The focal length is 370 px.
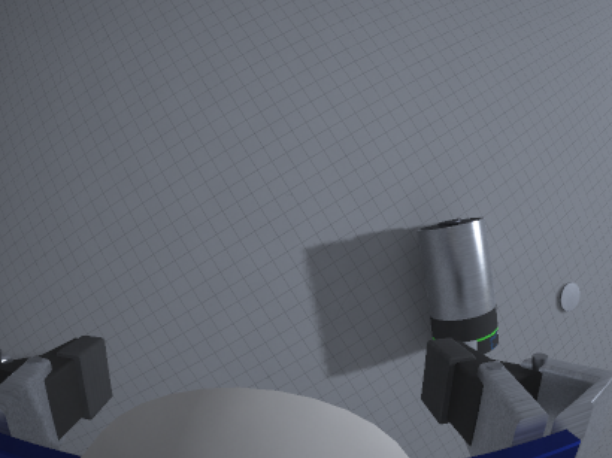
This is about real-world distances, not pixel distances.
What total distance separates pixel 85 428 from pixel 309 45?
24.6cm

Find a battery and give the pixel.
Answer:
(460,282)

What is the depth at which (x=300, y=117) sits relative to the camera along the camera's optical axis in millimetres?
177

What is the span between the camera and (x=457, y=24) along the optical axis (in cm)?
18.6

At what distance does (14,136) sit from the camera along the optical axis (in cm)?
16.3

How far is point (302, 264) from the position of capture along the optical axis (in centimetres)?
17.7

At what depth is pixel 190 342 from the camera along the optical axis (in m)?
0.17

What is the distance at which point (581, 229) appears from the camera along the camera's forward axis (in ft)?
0.63

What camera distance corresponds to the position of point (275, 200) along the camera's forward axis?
17.6 centimetres

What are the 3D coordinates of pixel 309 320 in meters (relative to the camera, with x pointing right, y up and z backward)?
(0.002, -0.044, -0.177)

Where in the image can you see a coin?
[569,296]

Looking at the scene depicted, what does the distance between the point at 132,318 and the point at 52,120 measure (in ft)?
0.38

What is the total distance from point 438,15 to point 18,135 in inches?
9.98

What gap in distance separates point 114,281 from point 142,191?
48 mm

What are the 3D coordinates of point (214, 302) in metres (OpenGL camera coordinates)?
(-0.044, -0.035, -0.173)

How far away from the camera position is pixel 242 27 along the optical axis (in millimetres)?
175
